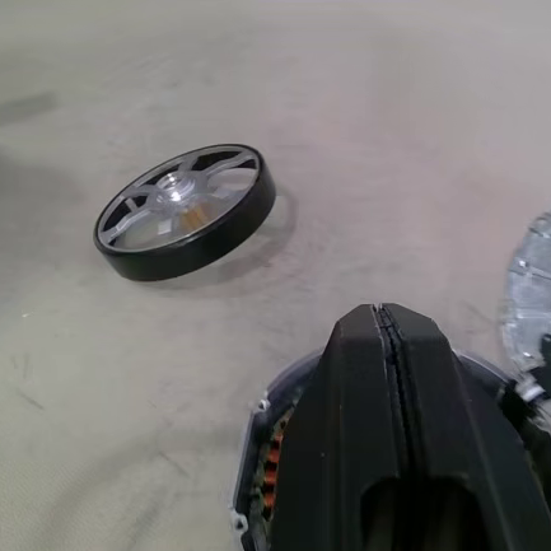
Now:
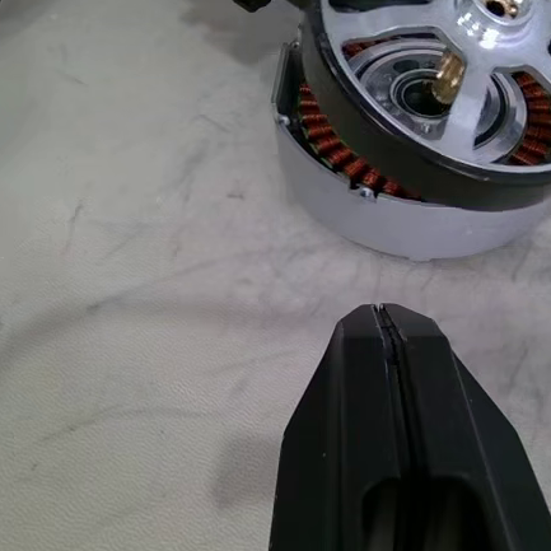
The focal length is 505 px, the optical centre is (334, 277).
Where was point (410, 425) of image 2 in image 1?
on the gripper
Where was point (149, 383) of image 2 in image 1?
out of view
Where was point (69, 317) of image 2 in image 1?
out of view
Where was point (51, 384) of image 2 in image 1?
out of view
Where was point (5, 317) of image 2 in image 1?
out of view
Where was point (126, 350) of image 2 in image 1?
out of view
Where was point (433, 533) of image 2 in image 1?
on the gripper
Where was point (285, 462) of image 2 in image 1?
on the gripper
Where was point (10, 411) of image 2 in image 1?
out of view
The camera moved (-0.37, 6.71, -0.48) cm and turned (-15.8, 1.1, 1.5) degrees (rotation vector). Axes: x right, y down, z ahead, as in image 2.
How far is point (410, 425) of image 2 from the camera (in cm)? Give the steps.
Same point in image 1: it moves with the camera, so can't triangulate
Depth ≈ 6.5 cm
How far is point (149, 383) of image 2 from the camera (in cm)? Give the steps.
Same point in image 1: out of view, so can't triangulate
Depth ≈ 13.7 cm
